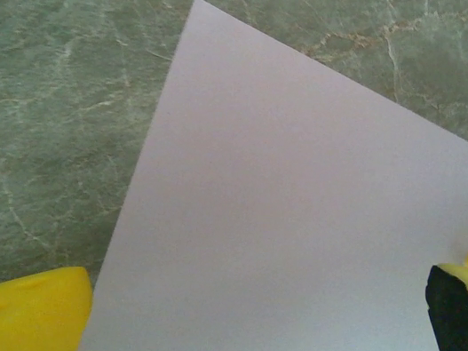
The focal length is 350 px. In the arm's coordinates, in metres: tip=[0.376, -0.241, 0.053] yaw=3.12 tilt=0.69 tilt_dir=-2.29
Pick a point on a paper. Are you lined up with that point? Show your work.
Paper: pixel (296, 203)
Going straight down, the gripper lands at: (207, 253)
Gap right in the image: about 0.039 m
Gap up in the image: about 0.017 m
Image right, in the arm's axes = (cos(yaw), sin(yaw)) = (cos(3.12), sin(3.12)) = (-1.000, 0.022)
Image up, in the arm's axes = (-sin(yaw), cos(yaw)) = (-0.022, -1.000)
Move = gap right * image right + gap up * image up = 0.039 * (-1.000, 0.022) + 0.017 * (-0.022, -1.000) = (-0.039, -0.016) m
Goal = tip + move = (0.376, -0.241) + (-0.039, -0.016) = (0.337, -0.257) m
Distance to move = sqrt((-0.039)^2 + (-0.016)^2) = 0.042 m
Lined up (within 0.02 m)? 0.042 >= 0.02, so no
